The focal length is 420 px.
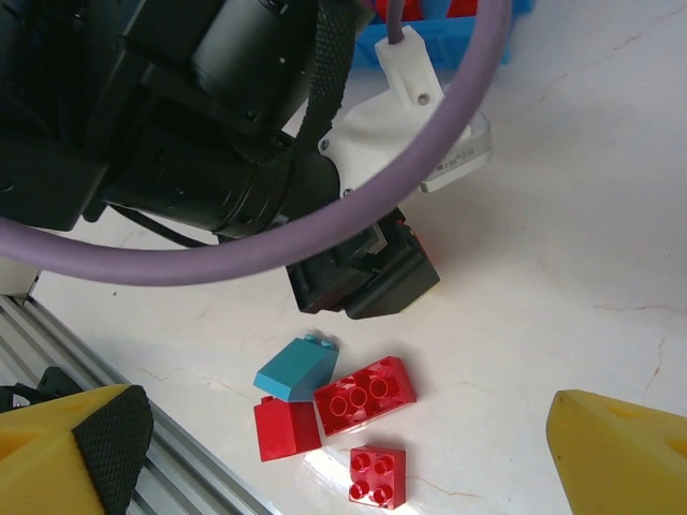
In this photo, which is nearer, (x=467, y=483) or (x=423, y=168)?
(x=423, y=168)

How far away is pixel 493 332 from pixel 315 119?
7.51 inches

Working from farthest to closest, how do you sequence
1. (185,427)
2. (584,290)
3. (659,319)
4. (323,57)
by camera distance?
(185,427)
(584,290)
(659,319)
(323,57)

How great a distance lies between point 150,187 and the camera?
15.3cm

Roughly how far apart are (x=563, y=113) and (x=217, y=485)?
388mm

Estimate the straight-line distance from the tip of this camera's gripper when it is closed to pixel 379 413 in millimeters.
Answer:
189

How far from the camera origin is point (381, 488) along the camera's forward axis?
25.4 cm

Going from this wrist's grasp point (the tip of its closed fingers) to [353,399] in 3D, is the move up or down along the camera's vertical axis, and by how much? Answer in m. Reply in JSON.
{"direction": "down", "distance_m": 0.062}

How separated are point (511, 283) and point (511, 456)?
0.104m

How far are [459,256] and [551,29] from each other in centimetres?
18.1

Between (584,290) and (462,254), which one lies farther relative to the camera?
(462,254)

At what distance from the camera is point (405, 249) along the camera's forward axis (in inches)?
8.65

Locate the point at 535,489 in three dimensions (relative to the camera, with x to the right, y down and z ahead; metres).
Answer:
(0.110, 0.131, 0.236)

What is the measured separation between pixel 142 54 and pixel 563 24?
0.998 feet

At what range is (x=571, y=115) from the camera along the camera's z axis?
282 mm

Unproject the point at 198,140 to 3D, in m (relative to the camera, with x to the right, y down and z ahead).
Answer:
(-0.054, -0.044, 0.157)

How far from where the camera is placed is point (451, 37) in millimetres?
280

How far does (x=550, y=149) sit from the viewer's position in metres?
0.283

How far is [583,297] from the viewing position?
0.821 ft

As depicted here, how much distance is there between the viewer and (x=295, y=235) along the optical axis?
74 millimetres

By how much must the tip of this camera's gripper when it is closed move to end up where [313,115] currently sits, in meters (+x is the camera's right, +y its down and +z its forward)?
(-0.011, -0.081, 0.047)

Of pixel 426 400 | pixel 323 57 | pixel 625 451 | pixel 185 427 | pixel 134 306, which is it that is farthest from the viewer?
pixel 134 306

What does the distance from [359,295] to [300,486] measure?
0.544 ft

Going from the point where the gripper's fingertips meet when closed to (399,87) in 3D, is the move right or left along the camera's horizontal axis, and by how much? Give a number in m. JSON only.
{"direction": "right", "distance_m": 0.026}

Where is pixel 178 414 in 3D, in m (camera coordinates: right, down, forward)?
(-0.148, 0.143, 0.382)

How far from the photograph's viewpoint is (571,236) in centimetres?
26.2

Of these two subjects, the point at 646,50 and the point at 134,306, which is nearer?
the point at 646,50
